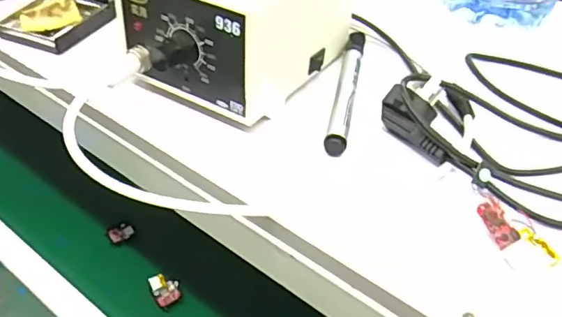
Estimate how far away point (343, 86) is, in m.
0.370
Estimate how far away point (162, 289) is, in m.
0.723
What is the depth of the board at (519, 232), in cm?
27.3
